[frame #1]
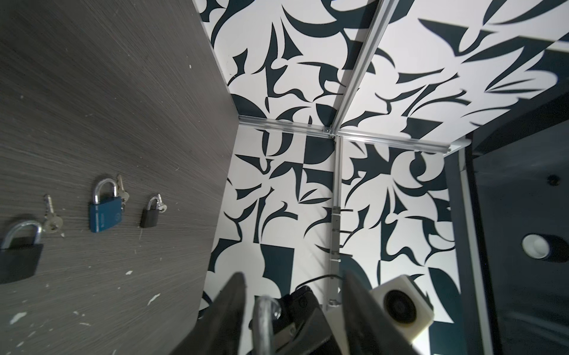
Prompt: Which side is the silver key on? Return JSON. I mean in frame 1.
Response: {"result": "left"}

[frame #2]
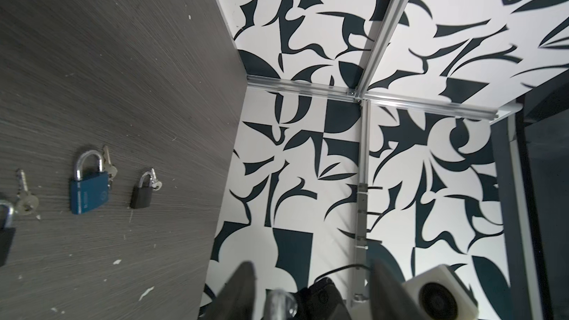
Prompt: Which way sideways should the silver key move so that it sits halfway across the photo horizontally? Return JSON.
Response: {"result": "right"}

